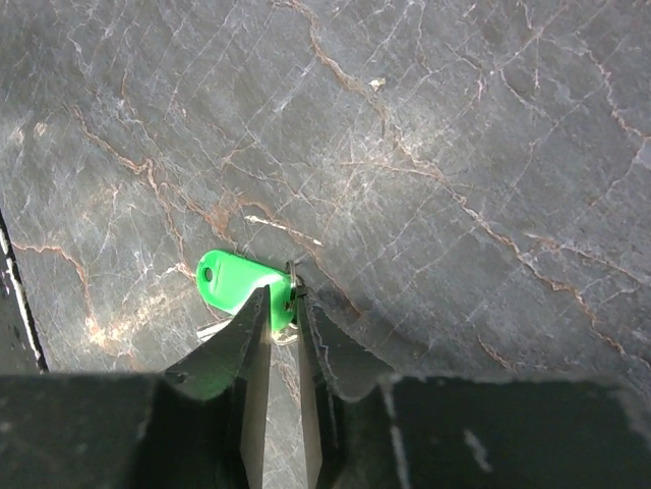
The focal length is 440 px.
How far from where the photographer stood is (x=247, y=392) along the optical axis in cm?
7.5

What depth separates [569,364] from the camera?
0.412ft

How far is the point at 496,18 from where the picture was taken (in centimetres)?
13.1

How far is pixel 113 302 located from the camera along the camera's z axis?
197 millimetres

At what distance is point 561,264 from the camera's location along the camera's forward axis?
12.6cm

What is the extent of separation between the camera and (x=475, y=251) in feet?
0.44

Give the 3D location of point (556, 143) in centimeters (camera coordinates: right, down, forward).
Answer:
(6.3, -2.8, 12.6)

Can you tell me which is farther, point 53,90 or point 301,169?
point 53,90

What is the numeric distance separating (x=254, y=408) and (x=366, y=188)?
8.4cm

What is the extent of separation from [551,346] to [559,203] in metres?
0.04

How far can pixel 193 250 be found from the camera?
17.7 cm

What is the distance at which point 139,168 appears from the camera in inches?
7.43

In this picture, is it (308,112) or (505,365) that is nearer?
(505,365)

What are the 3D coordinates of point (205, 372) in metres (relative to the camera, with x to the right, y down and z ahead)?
(-0.022, 0.023, 0.078)

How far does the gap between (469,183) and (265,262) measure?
7.5 cm

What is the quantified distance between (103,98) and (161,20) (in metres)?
0.05

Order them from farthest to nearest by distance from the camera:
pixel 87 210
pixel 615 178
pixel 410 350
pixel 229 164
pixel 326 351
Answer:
pixel 87 210, pixel 229 164, pixel 410 350, pixel 615 178, pixel 326 351
